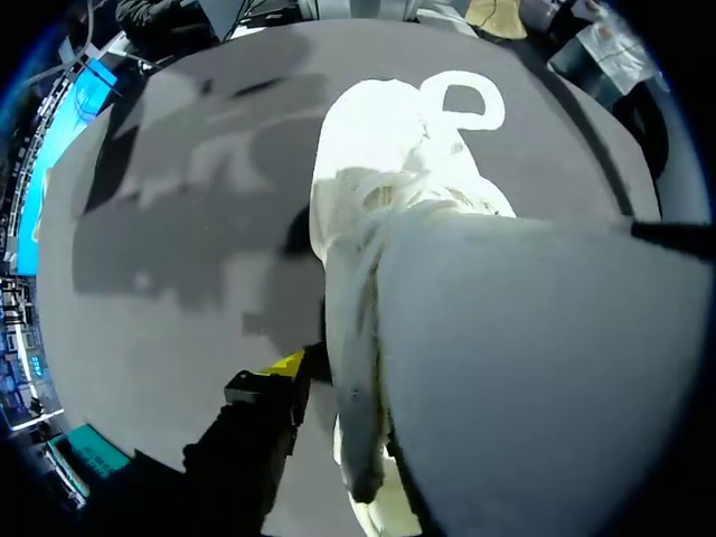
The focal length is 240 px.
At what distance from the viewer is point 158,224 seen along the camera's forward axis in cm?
16.0

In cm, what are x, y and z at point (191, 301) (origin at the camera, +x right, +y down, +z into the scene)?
(-12.7, 2.7, 15.8)

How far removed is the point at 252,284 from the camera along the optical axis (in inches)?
6.25

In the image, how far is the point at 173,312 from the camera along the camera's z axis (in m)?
0.157

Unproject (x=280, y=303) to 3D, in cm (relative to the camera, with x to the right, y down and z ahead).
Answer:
(-4.9, 2.5, 15.8)

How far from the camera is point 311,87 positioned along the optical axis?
0.542 ft

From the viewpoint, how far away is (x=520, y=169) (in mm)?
163

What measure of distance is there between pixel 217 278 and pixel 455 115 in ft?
0.793

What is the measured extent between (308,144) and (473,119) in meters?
0.152

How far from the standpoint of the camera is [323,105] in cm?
16.4

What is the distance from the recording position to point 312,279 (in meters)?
0.159

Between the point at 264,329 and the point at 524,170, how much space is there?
0.260m

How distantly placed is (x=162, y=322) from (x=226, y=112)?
20.1 centimetres

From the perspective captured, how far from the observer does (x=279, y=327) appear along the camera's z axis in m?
0.158

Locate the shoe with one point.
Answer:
[392, 169]
